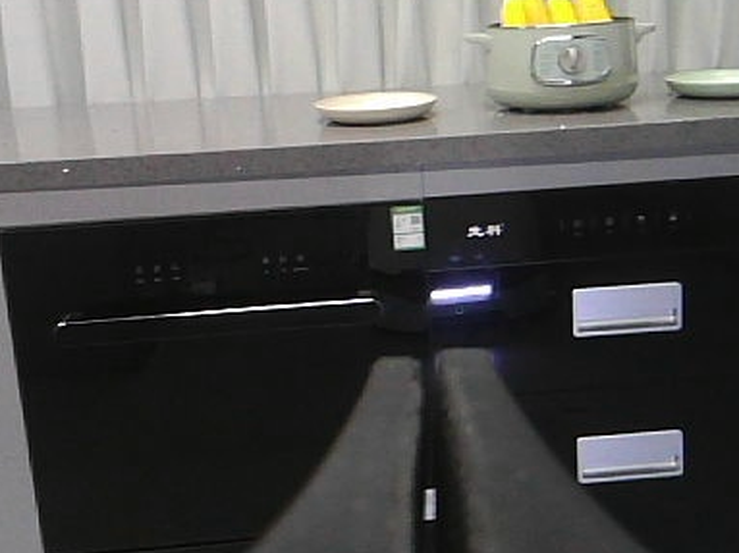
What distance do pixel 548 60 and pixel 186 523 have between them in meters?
0.859

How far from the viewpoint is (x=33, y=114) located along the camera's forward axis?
5.829 ft

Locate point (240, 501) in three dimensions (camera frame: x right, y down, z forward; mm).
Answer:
(-186, 326, 1462)

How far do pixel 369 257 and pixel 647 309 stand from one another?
1.356ft

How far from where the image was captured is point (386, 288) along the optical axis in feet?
4.506

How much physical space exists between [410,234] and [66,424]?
550mm

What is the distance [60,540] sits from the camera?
1468 mm

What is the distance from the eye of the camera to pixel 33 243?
1.336 metres

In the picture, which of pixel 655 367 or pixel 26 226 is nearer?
pixel 26 226

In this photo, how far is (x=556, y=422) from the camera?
144.6 centimetres

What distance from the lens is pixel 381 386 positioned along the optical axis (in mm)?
110

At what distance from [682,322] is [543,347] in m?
0.208

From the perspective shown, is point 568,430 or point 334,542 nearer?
point 334,542

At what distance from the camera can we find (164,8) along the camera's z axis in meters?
1.854

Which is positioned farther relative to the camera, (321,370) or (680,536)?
(680,536)

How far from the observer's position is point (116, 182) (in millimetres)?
1312

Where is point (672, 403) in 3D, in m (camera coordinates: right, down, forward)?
(0.452, 0.189, 1.441)
